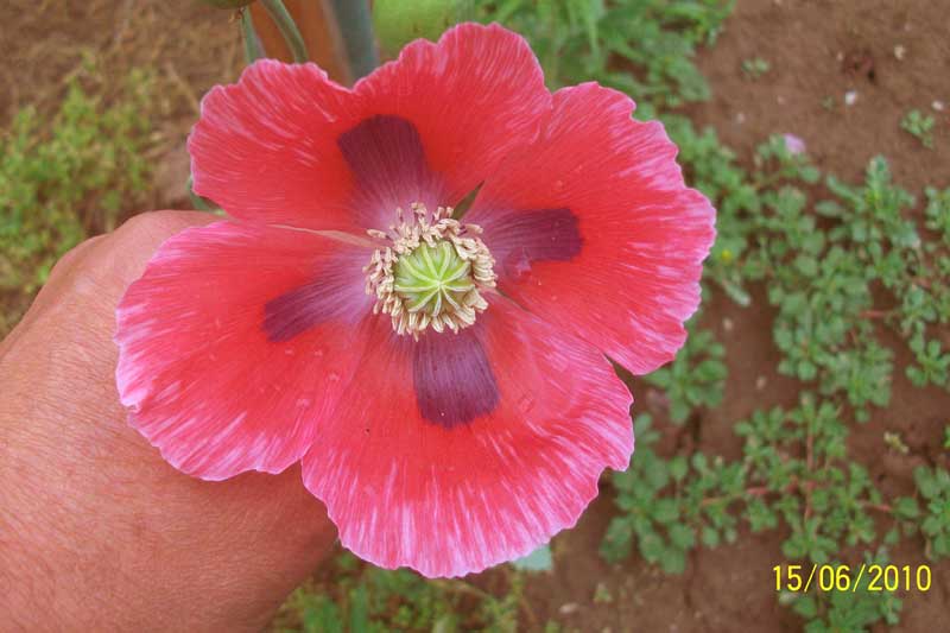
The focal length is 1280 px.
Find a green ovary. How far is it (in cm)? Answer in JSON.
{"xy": [434, 279], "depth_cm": 25.3}
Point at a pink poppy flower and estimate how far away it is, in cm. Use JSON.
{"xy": [419, 295], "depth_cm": 25.5}
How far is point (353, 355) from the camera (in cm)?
25.7
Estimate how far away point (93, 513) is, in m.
0.281
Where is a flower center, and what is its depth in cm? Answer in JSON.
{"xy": [429, 272], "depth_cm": 25.4}
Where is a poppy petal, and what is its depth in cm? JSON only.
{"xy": [469, 442], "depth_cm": 25.3}
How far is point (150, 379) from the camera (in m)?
0.229
